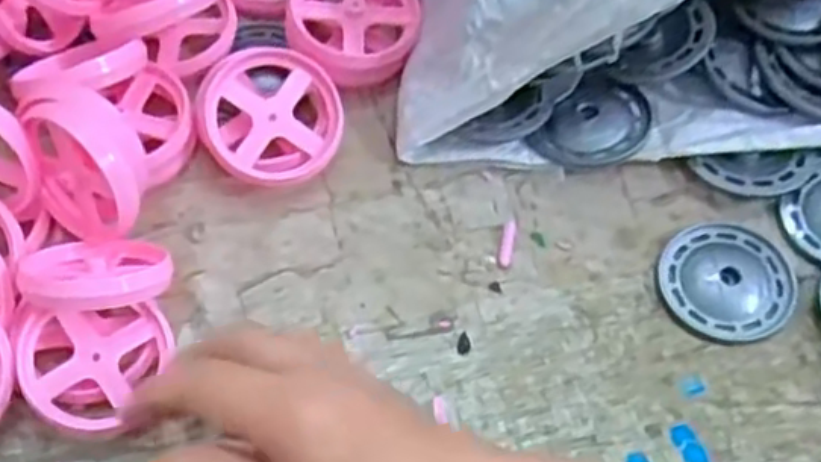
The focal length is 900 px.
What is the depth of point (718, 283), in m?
0.392
